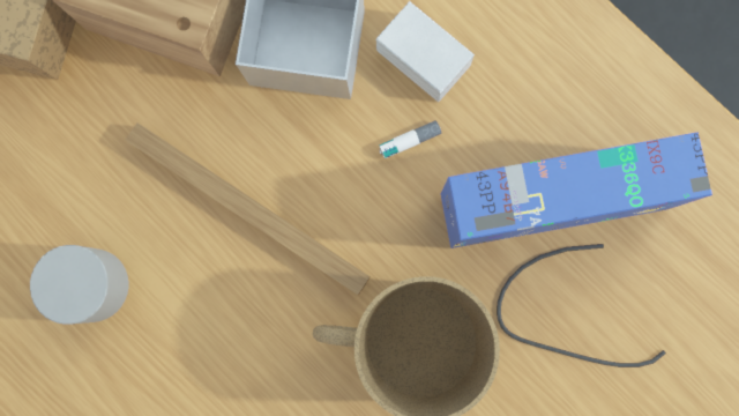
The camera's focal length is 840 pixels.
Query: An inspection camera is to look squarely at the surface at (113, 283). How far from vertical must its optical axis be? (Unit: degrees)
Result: 90
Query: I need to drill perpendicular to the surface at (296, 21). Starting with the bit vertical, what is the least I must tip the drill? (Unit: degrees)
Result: 0
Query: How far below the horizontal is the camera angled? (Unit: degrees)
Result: 84
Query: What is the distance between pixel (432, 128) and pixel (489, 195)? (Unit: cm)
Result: 9.7
